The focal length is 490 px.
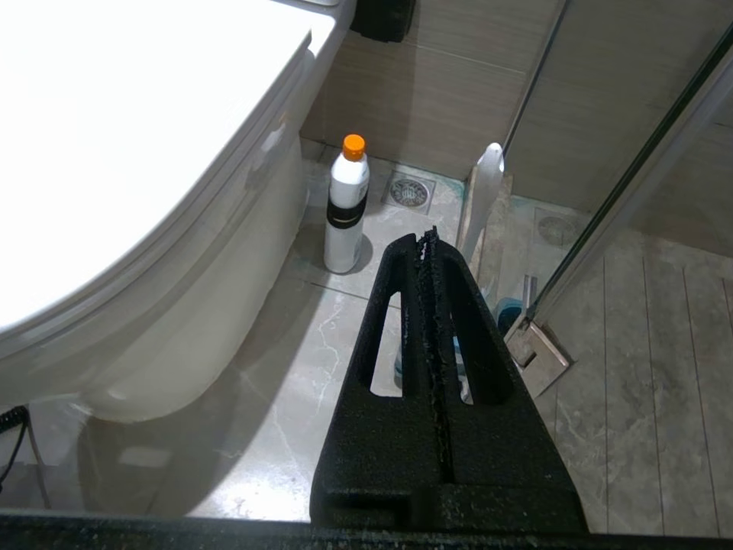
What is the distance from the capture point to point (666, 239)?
1.019 m

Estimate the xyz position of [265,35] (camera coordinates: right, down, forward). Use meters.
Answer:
(-0.113, -0.266, 0.550)

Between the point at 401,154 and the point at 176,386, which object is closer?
the point at 176,386

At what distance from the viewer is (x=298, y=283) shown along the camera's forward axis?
0.875 meters

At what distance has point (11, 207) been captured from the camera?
378mm

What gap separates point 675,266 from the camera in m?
0.975

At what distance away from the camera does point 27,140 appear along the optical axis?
0.419 meters

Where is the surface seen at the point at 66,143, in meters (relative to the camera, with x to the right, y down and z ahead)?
(-0.255, -0.112, 0.420)

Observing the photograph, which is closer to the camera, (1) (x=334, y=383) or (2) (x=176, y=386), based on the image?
(2) (x=176, y=386)

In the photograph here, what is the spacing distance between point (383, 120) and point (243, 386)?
1.932ft

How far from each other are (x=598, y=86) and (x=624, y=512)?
66.6cm

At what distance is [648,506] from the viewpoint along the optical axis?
706 millimetres

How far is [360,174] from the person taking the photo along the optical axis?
725 mm

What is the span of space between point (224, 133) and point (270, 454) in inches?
18.48

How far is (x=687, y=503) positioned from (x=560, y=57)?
2.324 ft

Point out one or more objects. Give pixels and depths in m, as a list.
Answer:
- white bottle (347, 207): 0.754 m

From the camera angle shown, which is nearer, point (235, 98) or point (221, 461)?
point (235, 98)

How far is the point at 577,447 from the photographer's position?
2.431 ft
